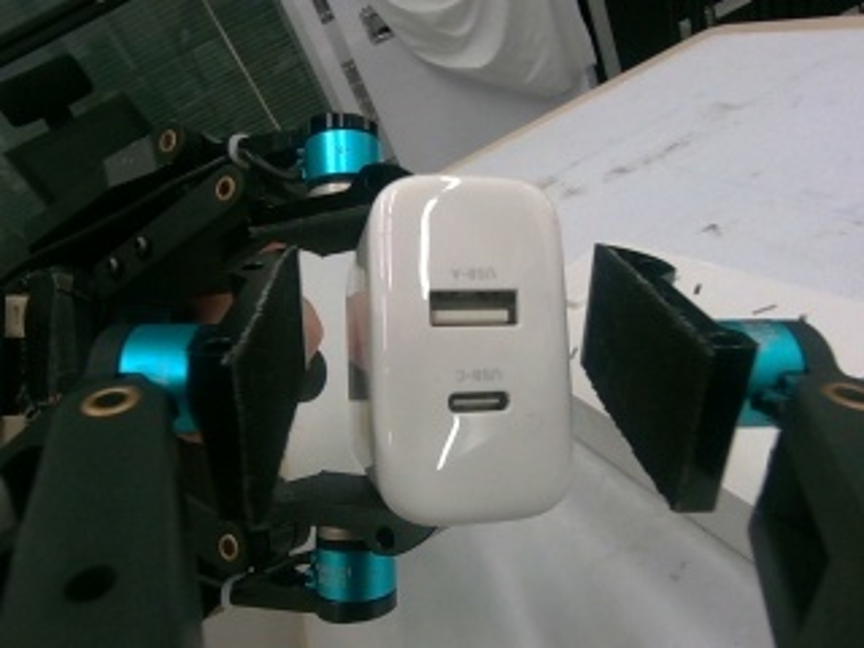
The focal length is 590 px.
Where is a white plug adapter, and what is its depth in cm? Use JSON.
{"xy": [457, 295], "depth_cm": 8.6}
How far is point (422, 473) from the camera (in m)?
0.084
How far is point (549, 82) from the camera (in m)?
1.689
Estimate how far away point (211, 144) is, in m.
0.128
